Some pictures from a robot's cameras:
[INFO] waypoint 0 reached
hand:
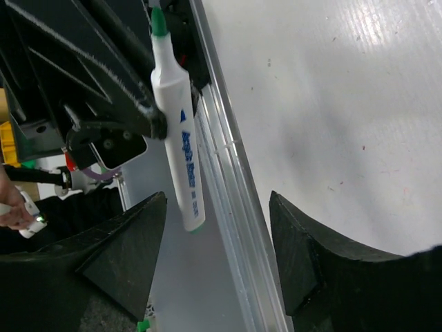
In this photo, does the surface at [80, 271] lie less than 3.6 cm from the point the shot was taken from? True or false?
false
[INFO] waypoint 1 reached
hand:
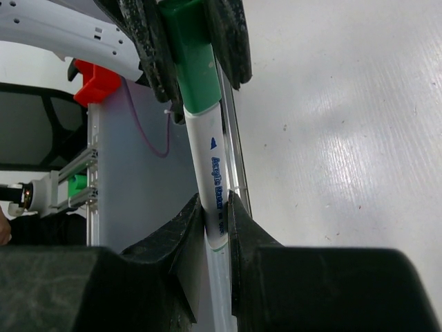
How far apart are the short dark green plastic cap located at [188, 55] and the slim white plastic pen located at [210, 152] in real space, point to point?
3.8 cm
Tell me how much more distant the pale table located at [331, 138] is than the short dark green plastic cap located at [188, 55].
28.2 cm
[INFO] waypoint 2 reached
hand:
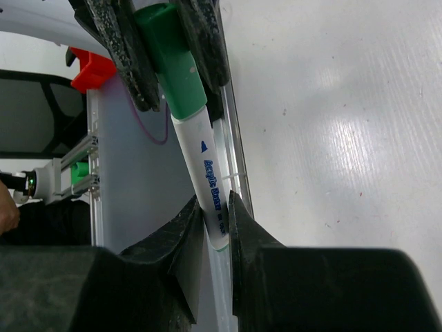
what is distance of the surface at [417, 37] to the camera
28.5 cm
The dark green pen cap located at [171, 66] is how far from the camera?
7.5 cm
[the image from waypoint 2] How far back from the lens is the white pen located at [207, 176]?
11.0 cm
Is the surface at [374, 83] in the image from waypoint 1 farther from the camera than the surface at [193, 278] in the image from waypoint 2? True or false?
true
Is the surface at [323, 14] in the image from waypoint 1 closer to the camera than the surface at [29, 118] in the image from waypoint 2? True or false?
true
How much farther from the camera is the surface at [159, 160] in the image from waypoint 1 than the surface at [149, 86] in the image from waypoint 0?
50.2 cm
